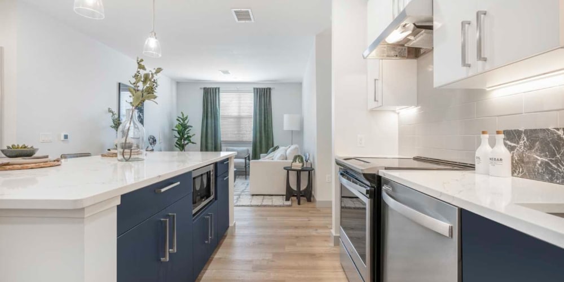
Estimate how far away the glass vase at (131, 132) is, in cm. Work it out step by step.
Edge pixels: (131, 109), (130, 160)
Actual span ~ 33.6 cm
Span in pixels = sqrt((131 - 130)**2 + (160 - 109)**2) = 51 px
Focal length ~ 270 px
Depth = focal length * actual span / span in pixels = 270 * 33.6 / 51 = 177.9 cm
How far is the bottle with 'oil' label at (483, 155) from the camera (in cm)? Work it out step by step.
Edge pixels: (485, 130), (480, 174)
Actual span ~ 21.1 cm
Span in pixels = sqrt((485 - 480)**2 + (174 - 130)**2) = 44 px
Depth = focal length * actual span / span in pixels = 270 * 21.1 / 44 = 129.5 cm
